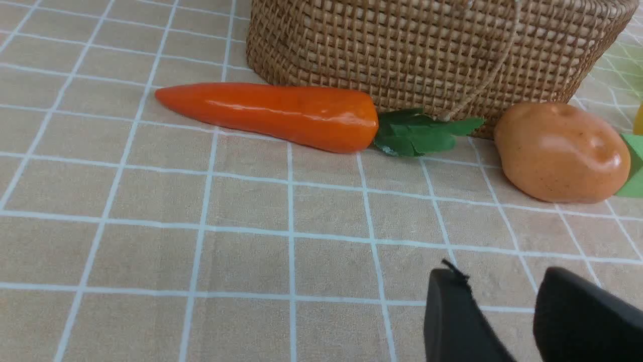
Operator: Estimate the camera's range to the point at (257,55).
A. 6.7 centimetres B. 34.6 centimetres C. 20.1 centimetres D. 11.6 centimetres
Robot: B
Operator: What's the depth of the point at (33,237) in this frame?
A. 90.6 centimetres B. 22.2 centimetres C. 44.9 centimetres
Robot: B
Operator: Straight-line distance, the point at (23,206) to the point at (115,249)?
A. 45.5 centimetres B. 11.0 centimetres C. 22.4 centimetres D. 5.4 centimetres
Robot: D
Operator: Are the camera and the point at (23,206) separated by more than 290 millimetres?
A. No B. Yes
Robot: A
